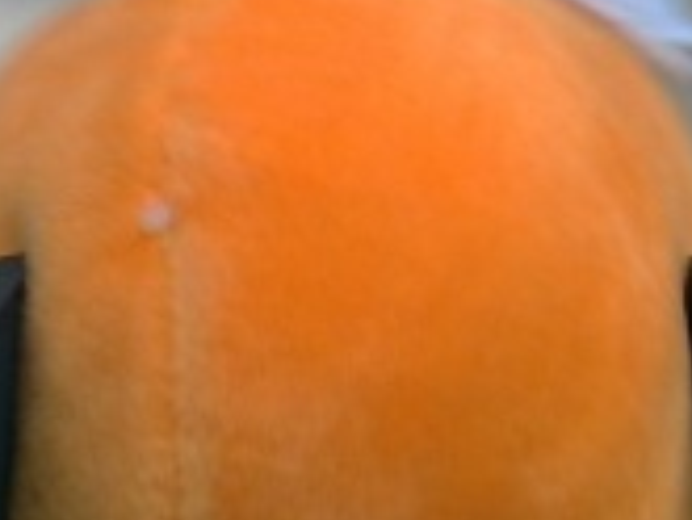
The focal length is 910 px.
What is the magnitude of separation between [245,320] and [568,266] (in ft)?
0.106

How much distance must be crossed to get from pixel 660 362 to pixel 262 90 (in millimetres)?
47

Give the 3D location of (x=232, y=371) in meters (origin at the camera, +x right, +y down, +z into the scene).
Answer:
(-0.011, 0.010, 0.085)

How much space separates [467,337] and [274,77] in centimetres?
3.6

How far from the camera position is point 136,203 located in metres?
0.083

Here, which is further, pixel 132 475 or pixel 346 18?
pixel 346 18

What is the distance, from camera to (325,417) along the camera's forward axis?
8.4cm

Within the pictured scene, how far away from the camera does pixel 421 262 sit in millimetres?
79

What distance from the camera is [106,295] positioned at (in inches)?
3.07

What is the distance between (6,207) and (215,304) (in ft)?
0.080

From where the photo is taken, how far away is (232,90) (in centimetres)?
9.3

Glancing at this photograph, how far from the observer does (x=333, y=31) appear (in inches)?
4.08

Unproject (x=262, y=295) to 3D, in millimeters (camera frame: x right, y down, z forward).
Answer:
(-8, 3, 87)

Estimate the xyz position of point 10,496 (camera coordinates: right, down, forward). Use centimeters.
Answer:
(-2.9, 2.1, 7.8)

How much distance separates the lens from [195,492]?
0.238 feet

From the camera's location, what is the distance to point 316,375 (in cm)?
8.7

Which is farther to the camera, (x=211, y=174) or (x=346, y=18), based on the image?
(x=346, y=18)

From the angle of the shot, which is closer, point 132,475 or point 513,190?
point 132,475

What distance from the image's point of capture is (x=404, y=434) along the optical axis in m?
0.086
